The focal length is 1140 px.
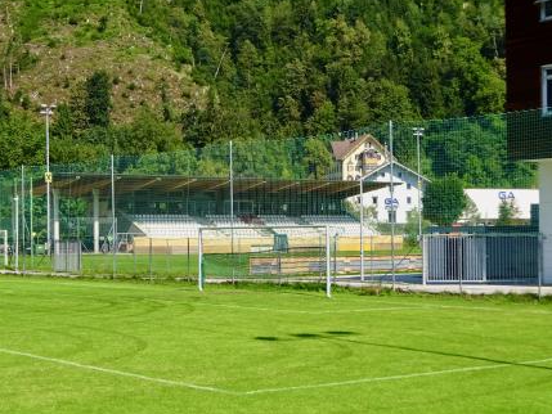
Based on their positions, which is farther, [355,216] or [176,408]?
[355,216]

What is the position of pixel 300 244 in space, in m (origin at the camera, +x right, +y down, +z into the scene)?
(0.81, 1.26, 37.61)

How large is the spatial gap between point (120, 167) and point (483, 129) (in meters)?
16.2

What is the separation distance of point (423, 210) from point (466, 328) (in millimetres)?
13599

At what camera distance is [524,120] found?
114 ft

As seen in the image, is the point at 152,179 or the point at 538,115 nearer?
the point at 538,115

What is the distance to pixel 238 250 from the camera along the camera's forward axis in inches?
1573

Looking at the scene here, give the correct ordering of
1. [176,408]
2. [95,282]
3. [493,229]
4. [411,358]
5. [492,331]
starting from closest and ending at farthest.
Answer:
[176,408], [411,358], [492,331], [493,229], [95,282]

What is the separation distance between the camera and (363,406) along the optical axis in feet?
39.6

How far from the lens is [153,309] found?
87.2 ft

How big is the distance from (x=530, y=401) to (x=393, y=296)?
62.1ft

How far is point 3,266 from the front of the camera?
5304 centimetres

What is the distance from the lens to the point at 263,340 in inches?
745

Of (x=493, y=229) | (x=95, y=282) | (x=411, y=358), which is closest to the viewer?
(x=411, y=358)

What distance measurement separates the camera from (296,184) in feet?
127

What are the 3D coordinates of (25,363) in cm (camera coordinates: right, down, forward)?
(-354, 221, 1595)

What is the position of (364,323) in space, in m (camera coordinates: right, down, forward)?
(1.74, 2.28, 22.25)

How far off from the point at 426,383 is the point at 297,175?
25.4 metres

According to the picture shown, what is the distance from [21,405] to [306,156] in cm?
2688

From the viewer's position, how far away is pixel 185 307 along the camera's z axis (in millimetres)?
27026

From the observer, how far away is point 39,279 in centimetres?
4446

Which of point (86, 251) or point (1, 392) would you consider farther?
point (86, 251)

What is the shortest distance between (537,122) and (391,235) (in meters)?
5.59
